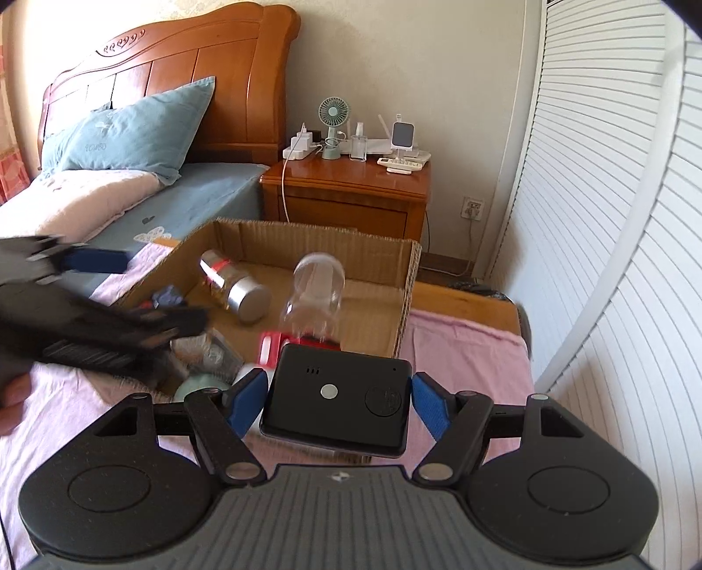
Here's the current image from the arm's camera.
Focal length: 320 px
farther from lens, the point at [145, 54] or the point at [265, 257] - the point at [145, 54]
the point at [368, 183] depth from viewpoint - 0.825 m
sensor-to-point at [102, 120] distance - 0.859 m
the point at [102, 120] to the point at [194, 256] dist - 1.106 m
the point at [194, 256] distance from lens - 0.350 m
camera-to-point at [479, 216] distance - 1.159 m
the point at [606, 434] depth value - 0.305 m
